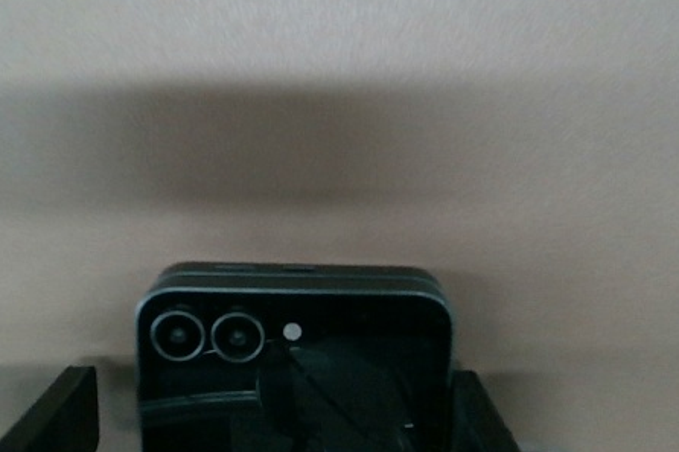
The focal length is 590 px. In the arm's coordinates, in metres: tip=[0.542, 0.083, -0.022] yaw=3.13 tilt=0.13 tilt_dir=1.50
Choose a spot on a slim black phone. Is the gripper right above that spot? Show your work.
Slim black phone: pixel (296, 381)
Where the gripper would land: (272, 383)
Error right in the image ≈ 0.008 m
Error up in the image ≈ 0.019 m
Image right, in the arm's axes = (cos(yaw), sin(yaw)) = (cos(3.13), sin(3.13)) = (-1.000, 0.012)
Image up, in the arm's axes = (-sin(yaw), cos(yaw)) = (-0.012, -1.000)
Move = error right × image right + error up × image up = 0.008 × (-1.000, 0.012) + 0.019 × (-0.012, -1.000) = (-0.008, -0.019) m
New position = tip + move = (0.542, 0.083) + (-0.008, -0.019) = (0.534, 0.064) m
Length of the move = √((-0.008)² + (-0.019)²) = 0.021 m
Lined up (within 0.02 m)? 0.021 ≥ 0.02, so no
